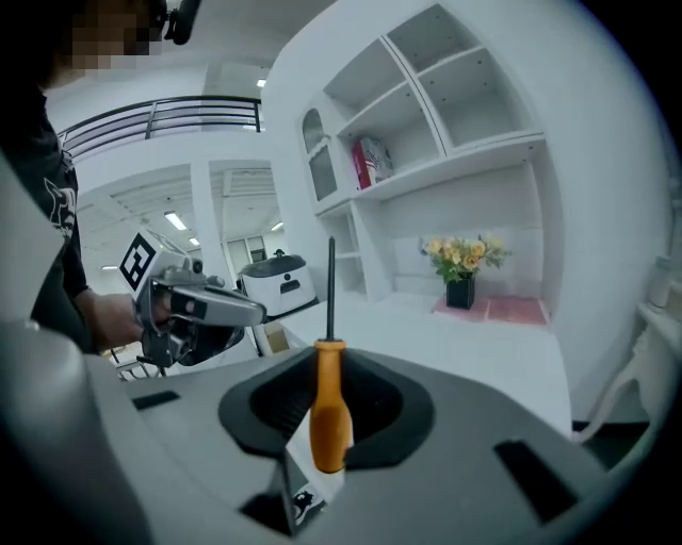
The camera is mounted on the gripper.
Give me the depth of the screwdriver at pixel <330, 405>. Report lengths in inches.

about 3.8 inches

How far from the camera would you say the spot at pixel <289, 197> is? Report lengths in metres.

about 1.563 metres

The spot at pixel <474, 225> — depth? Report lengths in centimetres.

about 51.8 centimetres

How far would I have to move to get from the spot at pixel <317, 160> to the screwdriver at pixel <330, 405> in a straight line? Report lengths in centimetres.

about 96.3 centimetres

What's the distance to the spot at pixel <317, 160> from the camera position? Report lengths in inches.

about 29.8 inches

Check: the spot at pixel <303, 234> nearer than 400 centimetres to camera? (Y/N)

Y

